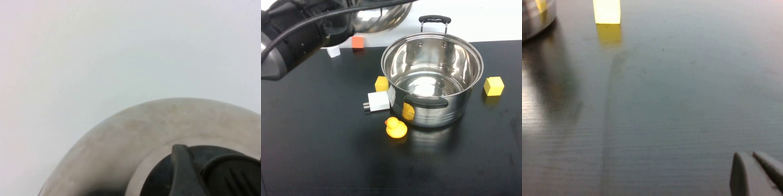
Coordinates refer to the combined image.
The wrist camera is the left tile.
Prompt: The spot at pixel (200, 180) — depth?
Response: Depth: 81 mm.

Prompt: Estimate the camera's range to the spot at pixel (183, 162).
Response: 92 mm from the camera.

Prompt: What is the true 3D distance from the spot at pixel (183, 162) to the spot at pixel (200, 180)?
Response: Somewhere around 11 mm.

